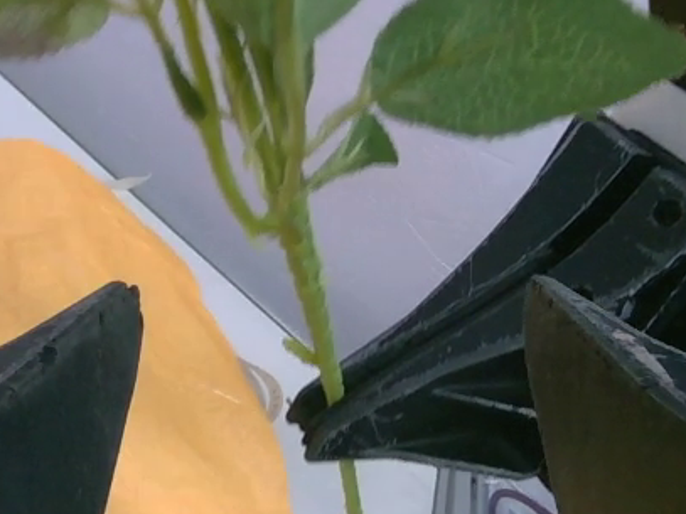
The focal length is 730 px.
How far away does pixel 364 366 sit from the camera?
200 millimetres

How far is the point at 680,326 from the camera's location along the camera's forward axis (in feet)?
0.691

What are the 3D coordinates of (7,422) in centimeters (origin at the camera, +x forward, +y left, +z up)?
(8.9, 4.1, -2.0)

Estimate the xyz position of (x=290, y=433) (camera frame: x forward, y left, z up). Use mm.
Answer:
(596, 42, -141)

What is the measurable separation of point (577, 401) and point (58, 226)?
0.462m

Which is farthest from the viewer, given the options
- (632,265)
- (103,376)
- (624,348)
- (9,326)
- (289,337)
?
(289,337)

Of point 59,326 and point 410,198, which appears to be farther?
point 410,198

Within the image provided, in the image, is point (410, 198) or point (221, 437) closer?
point (221, 437)

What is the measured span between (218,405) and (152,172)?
1.037 feet

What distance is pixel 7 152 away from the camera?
1.708 ft

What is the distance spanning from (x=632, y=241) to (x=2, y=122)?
0.579 meters

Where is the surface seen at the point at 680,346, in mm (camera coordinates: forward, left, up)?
(212, -97, -26)

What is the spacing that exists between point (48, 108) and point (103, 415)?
70.6 cm

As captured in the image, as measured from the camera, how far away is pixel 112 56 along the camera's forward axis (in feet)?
2.379

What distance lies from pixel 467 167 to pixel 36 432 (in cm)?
64.0

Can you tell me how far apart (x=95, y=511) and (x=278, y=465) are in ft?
1.427

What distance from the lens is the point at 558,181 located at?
0.212 meters

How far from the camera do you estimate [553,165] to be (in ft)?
0.703

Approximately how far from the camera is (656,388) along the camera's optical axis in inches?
3.54

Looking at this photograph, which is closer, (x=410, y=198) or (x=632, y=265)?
(x=632, y=265)

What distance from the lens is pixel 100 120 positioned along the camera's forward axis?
2.458 feet

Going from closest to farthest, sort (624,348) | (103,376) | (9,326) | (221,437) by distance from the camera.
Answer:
(624,348) < (103,376) < (9,326) < (221,437)

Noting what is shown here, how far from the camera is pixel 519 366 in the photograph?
0.206 meters
